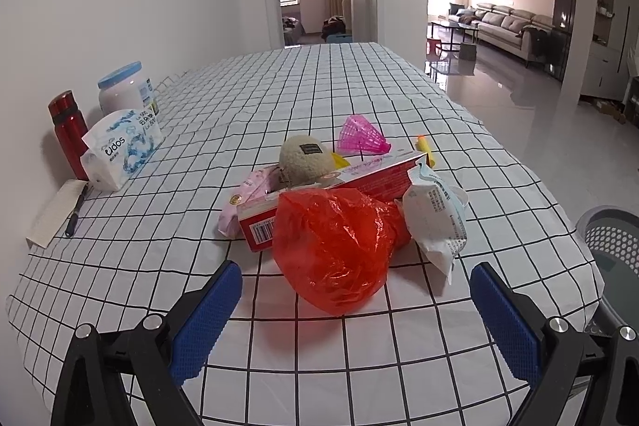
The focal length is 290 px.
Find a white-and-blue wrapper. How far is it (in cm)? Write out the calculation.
Location: (437, 221)
Edges: (431, 169), (437, 267)
Apparent span = √((437 − 431)² + (267 − 169)²) = 98 px
Real span ≈ 8.6 cm
Depth = focal length × real span / apparent span = 290 × 8.6 / 98 = 25.4 cm
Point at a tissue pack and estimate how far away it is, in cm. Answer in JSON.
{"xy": [123, 147], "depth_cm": 36.3}
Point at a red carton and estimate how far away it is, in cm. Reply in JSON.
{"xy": [356, 175], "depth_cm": 29.4}
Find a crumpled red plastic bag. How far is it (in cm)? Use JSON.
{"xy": [333, 249], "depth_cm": 17.9}
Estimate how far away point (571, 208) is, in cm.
132.4
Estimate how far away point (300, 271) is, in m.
0.182
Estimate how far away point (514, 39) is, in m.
3.727
